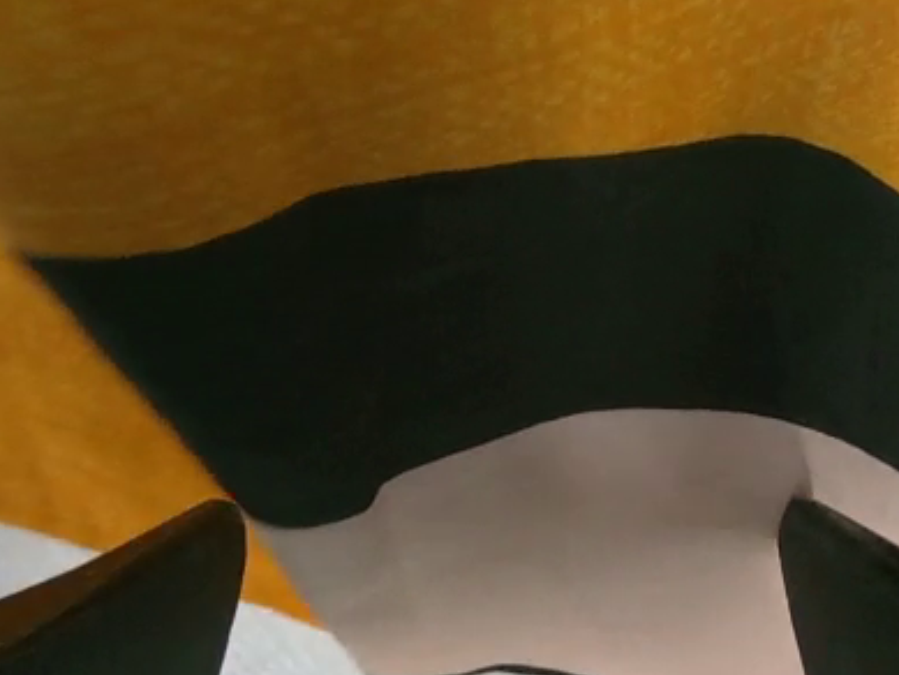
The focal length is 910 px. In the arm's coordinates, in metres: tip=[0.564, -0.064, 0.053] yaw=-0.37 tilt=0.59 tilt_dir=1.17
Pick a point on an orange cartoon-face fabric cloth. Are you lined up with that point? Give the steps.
Orange cartoon-face fabric cloth: at (518, 206)
Where the gripper would land: (508, 512)
Offset right in the image ≈ 0.001 m
Offset up in the image ≈ 0.051 m
Image right, in the arm's axes = (cos(yaw), sin(yaw)) = (cos(-0.37), sin(-0.37)) = (0.932, -0.362)
Image up, in the arm's axes = (-sin(yaw), cos(yaw)) = (0.362, 0.932)
Move = offset right * image right + offset up * image up = 0.001 * (0.932, -0.362) + 0.051 * (0.362, 0.932) = (0.019, 0.047) m
Target = tip + move = (0.564, -0.064) + (0.019, 0.047) = (0.583, -0.017) m
Length of the move = sqrt(0.019^2 + 0.047^2) = 0.051 m
Lined up (within 0.02 m)? 0.051 >= 0.02, so no
